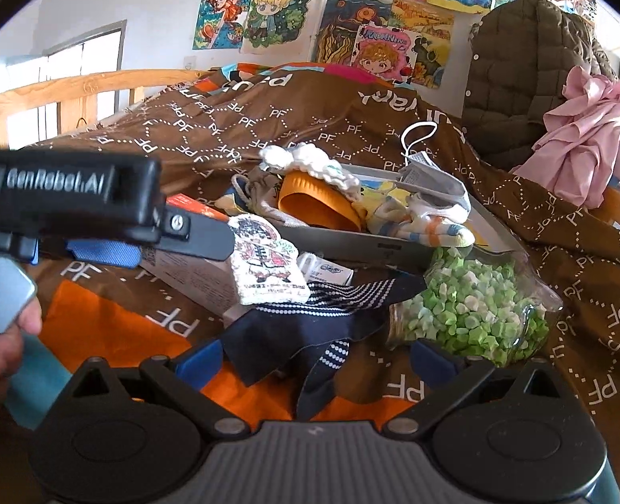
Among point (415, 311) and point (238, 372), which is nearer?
point (238, 372)

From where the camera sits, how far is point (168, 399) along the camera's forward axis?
0.209 ft

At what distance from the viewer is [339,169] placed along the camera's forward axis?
0.31 m

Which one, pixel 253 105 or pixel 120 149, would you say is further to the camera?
pixel 253 105

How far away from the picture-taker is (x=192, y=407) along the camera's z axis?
0.06 meters

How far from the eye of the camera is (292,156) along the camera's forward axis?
30.2 centimetres

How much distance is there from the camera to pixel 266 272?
0.20 m

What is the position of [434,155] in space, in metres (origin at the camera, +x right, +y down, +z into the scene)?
(0.270, -0.215, 0.583)

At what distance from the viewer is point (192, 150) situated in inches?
18.56

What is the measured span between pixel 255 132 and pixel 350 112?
0.23m

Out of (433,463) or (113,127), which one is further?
(113,127)

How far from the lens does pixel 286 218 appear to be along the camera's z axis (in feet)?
0.91

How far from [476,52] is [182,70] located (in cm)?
97.6

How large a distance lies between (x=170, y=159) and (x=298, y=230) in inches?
11.28

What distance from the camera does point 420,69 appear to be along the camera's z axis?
96.3cm

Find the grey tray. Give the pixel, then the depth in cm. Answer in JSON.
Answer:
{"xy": [353, 247], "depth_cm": 28.7}

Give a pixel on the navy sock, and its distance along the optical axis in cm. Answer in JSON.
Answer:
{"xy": [313, 331], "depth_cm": 18.2}

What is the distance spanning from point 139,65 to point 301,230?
153.2cm

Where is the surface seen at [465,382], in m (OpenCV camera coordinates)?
(0.043, 0.036, 0.068)
